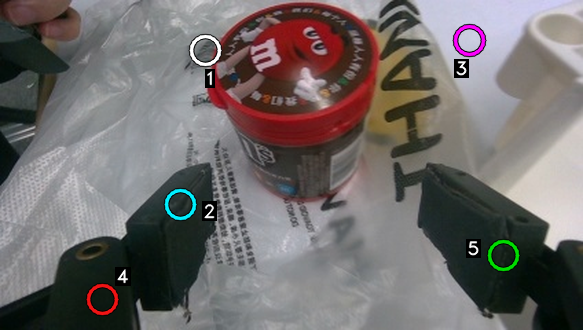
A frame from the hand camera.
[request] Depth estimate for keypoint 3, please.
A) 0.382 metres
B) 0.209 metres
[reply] B)
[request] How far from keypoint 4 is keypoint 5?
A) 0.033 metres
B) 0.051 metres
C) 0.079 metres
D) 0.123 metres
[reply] C)
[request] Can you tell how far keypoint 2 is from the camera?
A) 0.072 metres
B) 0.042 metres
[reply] A)
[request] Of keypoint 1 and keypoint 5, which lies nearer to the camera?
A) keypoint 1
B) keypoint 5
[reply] B)
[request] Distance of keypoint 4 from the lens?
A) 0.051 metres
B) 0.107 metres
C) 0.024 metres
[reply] A)
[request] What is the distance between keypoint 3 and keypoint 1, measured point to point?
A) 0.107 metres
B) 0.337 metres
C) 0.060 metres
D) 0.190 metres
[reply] D)
